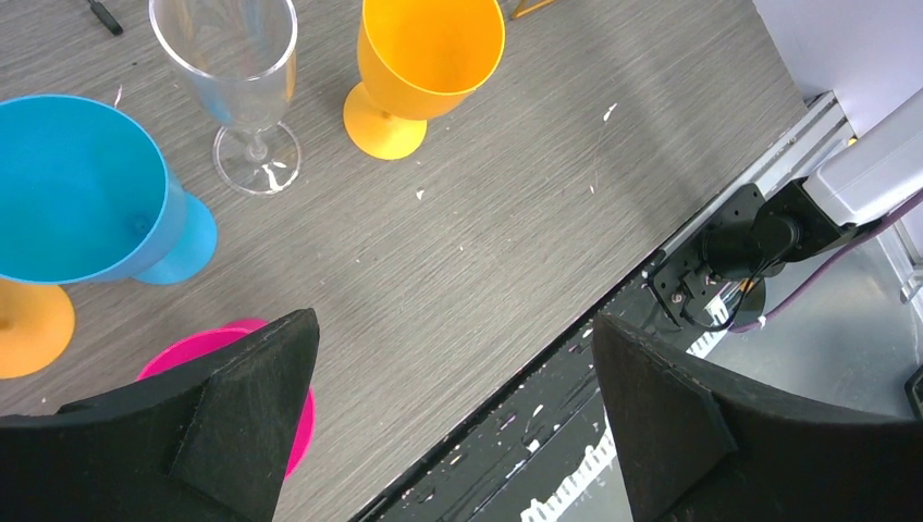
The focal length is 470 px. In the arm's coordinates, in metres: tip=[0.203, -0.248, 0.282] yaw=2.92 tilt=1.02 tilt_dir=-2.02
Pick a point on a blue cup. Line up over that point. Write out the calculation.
Blue cup: at (103, 222)
Going straight down, the gripper lands at: (349, 315)
Offset right in the picture ≈ -0.160 m
Offset up in the picture ≈ 0.058 m
Picture right, in the arm's axes = (cos(yaw), sin(yaw)) = (cos(2.92), sin(2.92)) = (-0.976, 0.220)
Picture up, in the arm's axes = (-sin(yaw), cos(yaw)) = (-0.220, -0.976)
Move = offset right * picture right + offset up * picture up = -0.160 * (-0.976, 0.220) + 0.058 * (-0.220, -0.976) = (0.143, -0.092) m
New position = tip + move = (0.203, -0.248) + (0.143, -0.092) = (0.346, -0.340) m
Distance to move = sqrt(0.143^2 + (-0.092)^2) = 0.170 m
Lined up to begin with (within 0.02 m)? 0.170 >= 0.02, so no
